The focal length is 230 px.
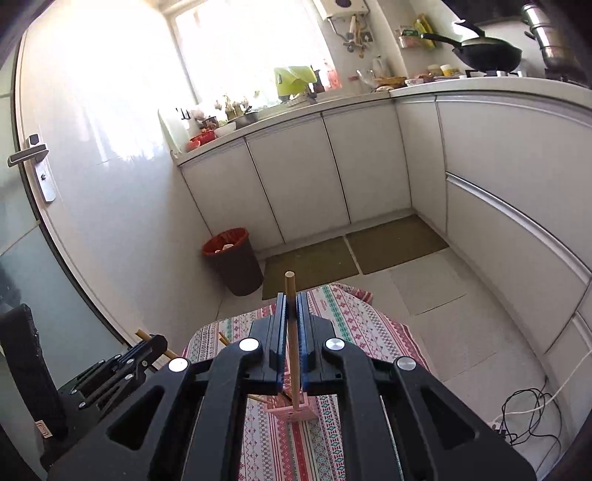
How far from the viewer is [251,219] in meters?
1.264

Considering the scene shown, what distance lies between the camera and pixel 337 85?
1.334 m

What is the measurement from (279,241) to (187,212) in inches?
22.01

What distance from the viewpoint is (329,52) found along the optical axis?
119.2 centimetres

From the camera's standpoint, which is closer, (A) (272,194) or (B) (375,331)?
(B) (375,331)

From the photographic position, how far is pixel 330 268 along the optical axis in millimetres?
1153

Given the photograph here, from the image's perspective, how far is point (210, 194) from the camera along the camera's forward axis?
118.1 cm

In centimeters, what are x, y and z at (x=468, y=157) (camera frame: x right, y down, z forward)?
(60.5, -29.7, 56.4)

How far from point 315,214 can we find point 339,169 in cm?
28.4

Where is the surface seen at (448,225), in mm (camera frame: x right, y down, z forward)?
(715, -86, 867)

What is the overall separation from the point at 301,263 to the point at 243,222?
0.399m

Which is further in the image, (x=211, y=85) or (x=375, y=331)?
(x=211, y=85)

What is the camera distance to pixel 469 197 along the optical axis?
0.637 meters

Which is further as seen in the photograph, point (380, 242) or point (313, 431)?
point (380, 242)

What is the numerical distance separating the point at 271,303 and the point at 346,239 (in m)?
0.579

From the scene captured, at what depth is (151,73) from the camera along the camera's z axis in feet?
2.770

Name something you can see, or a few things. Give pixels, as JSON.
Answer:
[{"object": "holder", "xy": [294, 411]}]

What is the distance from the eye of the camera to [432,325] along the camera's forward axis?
673 mm
